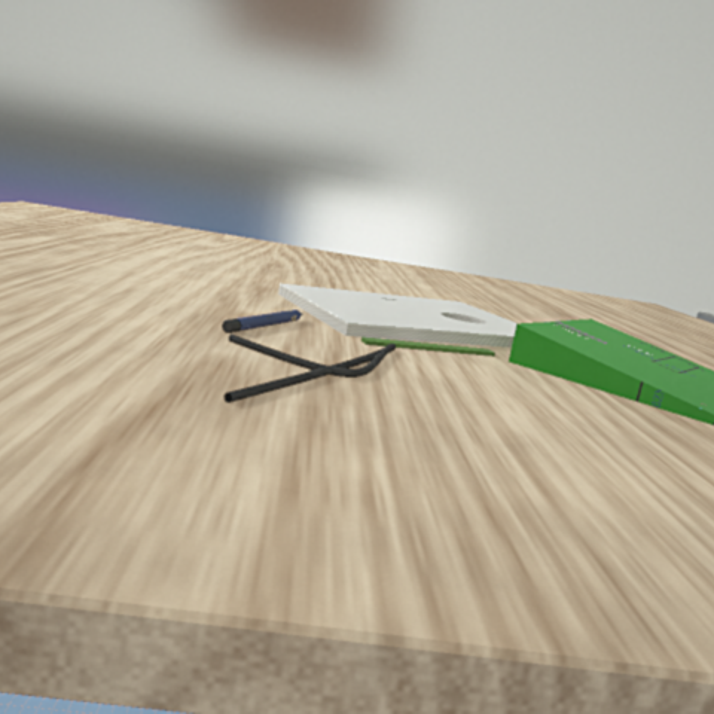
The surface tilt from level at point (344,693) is 90°.
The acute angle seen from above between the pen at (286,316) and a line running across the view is 65°.
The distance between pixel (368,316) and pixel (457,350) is 3.3 inches.
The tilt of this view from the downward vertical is 77°.
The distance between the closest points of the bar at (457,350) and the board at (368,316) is 0.6 inches.
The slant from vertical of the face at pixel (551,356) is 0°.
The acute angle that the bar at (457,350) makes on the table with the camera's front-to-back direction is 69°.
